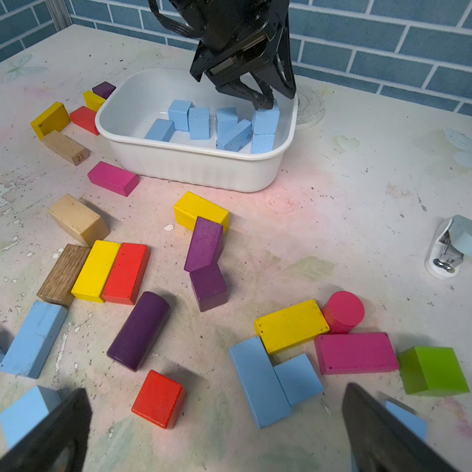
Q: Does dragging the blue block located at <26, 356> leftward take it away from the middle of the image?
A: Yes.
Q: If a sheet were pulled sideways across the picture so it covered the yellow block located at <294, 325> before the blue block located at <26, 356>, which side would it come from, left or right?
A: Right.
